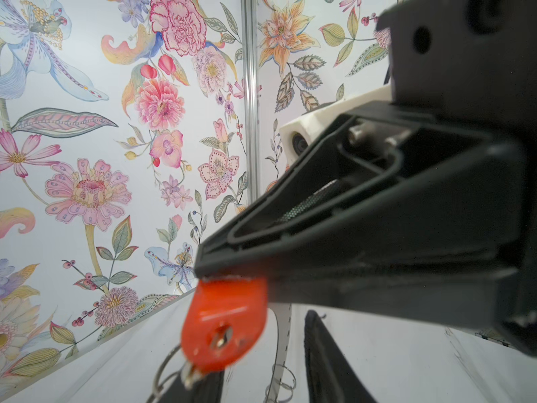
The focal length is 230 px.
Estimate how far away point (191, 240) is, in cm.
69.6
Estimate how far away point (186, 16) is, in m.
0.619
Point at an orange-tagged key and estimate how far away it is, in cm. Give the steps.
Location: (225, 322)
Opposite edges: (183, 327), (264, 325)
Apparent size = √((264 − 183)² + (327 − 325)²) = 81 px
Actual size ≈ 2.1 cm
Distance from the camera = focal length × actual size / apparent size = 230 × 2.1 / 81 = 6.0 cm
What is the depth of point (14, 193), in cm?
39.8
